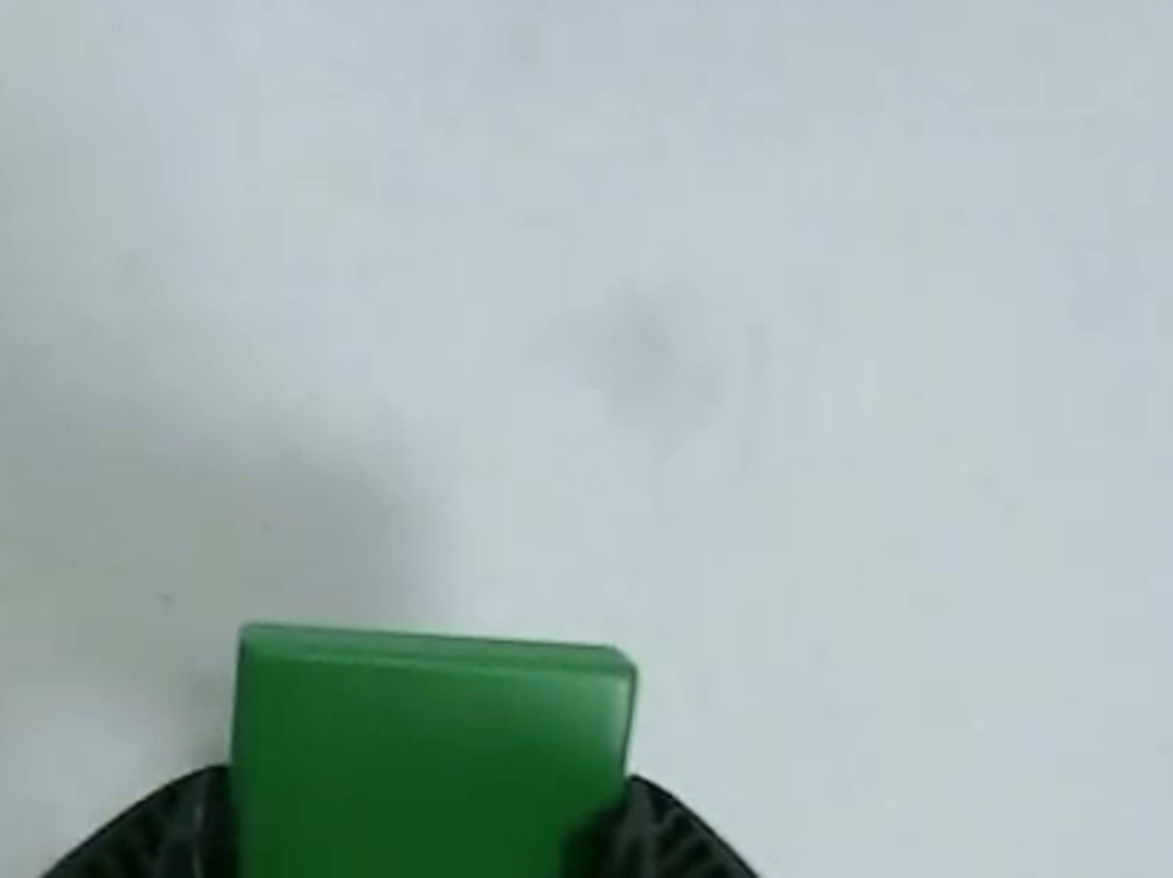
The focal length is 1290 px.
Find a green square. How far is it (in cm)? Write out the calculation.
Pixel: (416, 776)
Opposite edges: (239, 817), (567, 838)
Size in pixels = √((567 − 239)² + (838 − 817)²) = 329 px
Real size ≈ 3.1 cm
Depth = focal length × real size ÷ size in pixels = 1290 × 3.1 ÷ 329 = 12.2 cm
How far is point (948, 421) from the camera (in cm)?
13.4
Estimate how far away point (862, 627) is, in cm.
14.3
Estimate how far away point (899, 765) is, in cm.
14.9
